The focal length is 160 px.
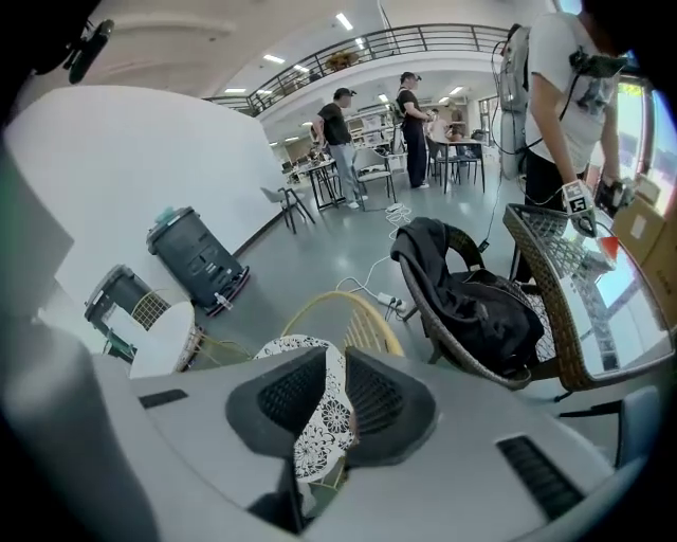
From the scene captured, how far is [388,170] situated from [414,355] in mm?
2316

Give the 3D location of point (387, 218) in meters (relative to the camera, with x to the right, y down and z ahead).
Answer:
(0.618, -0.641, 1.920)

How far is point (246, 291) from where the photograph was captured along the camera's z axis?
165.7cm

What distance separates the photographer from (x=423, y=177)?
2.314m

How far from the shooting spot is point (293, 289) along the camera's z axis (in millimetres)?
1470

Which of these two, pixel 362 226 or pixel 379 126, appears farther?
pixel 379 126

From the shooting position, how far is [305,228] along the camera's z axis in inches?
95.83

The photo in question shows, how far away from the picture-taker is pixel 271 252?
7.177 ft

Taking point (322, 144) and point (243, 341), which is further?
point (322, 144)

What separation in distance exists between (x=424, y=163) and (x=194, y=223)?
3247 mm

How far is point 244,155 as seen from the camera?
236.9cm

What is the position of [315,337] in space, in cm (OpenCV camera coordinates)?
(-15.7, 46.2, 103.1)

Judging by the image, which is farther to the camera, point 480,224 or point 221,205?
point 221,205

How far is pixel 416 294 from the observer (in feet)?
0.939

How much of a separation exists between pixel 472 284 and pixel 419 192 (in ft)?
7.869

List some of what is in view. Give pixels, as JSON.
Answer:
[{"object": "person", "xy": [567, 85]}, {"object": "table", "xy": [161, 337]}, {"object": "cushion", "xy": [321, 430]}]

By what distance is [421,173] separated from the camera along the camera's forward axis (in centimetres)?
225.7

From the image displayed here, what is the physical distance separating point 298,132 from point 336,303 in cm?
692.9
